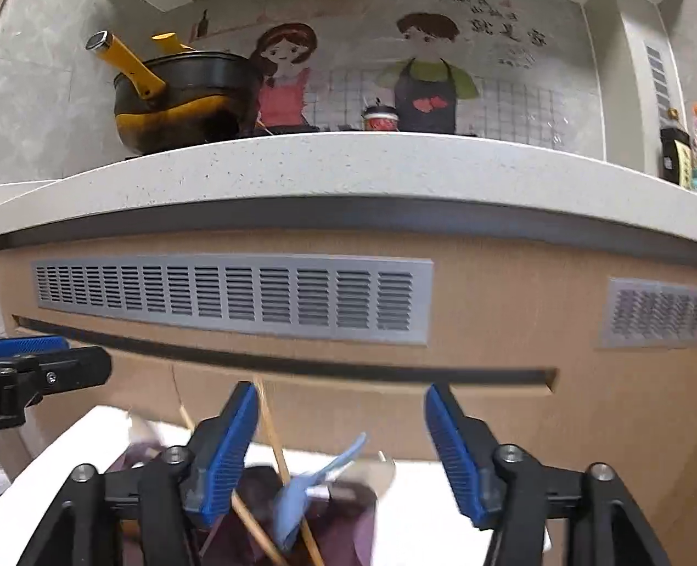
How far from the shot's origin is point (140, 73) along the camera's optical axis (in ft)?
1.172

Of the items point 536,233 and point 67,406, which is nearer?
point 536,233

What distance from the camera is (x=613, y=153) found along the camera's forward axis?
67.1 centimetres

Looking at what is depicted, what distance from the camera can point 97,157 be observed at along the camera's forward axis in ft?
2.217

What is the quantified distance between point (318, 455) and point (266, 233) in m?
0.256

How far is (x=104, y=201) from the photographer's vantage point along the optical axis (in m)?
0.296

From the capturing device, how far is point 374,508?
0.564ft

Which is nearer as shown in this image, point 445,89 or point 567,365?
point 567,365

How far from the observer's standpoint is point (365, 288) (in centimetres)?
30.7

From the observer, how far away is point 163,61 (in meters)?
0.411

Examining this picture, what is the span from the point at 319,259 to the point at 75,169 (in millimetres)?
768

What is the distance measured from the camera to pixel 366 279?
30.5 cm

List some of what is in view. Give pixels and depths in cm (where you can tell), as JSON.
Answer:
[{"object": "holder", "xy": [360, 541], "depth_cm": 14.5}, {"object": "pale blue spoon", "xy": [299, 503]}]

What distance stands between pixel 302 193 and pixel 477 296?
0.180 metres

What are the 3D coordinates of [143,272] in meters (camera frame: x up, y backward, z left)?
(0.014, -0.335, 0.233)

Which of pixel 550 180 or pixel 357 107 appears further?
pixel 357 107

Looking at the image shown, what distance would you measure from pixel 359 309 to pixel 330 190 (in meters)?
0.112

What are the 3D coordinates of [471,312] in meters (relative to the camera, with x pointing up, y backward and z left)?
(-0.027, -0.300, -0.115)
